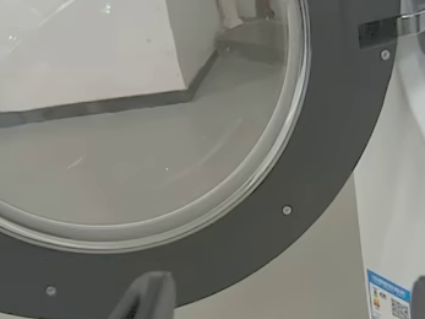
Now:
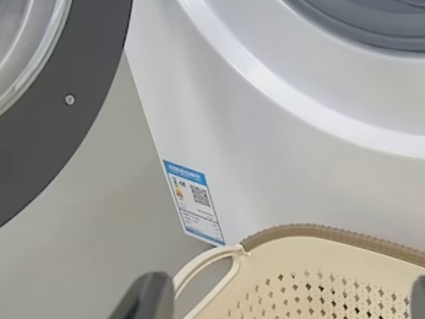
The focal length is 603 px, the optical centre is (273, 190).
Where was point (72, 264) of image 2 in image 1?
out of view
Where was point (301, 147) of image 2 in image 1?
out of view
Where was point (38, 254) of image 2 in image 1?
out of view
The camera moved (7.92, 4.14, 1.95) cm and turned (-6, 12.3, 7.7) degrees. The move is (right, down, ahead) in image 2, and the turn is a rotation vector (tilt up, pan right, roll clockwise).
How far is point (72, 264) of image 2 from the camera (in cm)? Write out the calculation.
Match in image 1: out of view, so can't triangulate
Depth ≈ 71.5 cm
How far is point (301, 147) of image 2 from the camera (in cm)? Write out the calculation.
Match in image 1: out of view, so can't triangulate
Depth ≈ 49.4 cm
